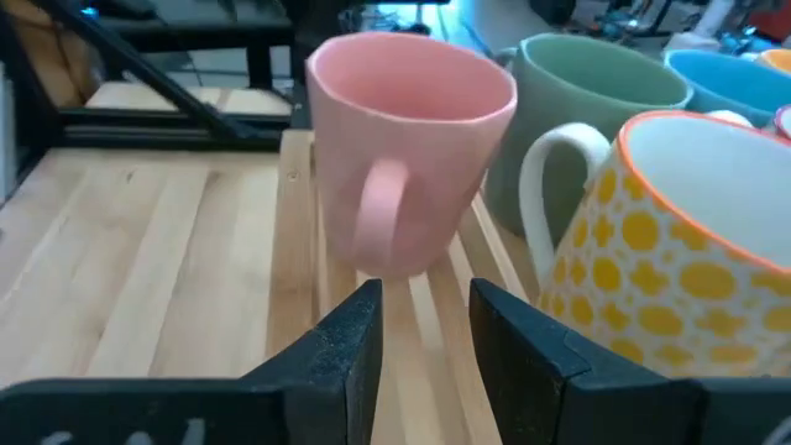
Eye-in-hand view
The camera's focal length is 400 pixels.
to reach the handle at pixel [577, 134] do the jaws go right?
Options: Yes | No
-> Yes
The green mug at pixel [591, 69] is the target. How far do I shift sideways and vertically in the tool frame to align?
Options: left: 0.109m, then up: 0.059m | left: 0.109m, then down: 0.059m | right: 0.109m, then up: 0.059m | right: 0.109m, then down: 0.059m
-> right: 0.109m, then up: 0.059m
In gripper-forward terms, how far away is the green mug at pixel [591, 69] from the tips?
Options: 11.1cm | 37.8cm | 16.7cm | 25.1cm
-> 16.7cm
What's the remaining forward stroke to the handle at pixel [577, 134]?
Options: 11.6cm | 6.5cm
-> 6.5cm
